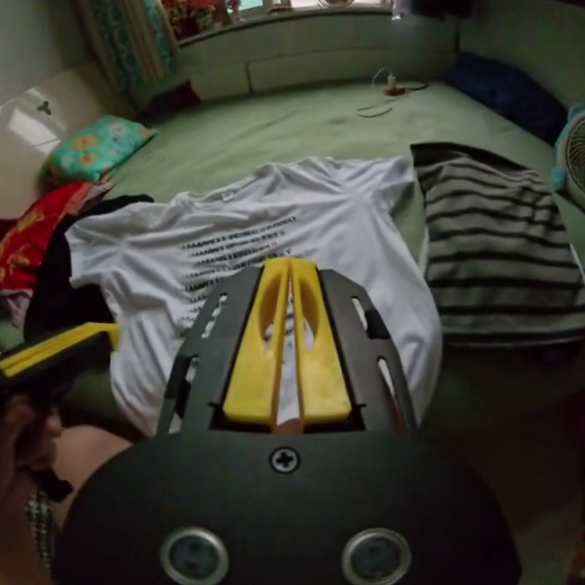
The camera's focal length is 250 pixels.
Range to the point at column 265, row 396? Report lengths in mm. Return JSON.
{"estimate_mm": 67}
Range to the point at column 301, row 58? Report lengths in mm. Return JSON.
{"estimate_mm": 1075}
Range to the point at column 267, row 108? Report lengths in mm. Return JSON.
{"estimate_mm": 978}
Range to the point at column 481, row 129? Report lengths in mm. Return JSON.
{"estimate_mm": 613}
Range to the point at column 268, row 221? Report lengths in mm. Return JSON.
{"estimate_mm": 499}
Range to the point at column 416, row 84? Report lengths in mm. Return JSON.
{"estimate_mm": 971}
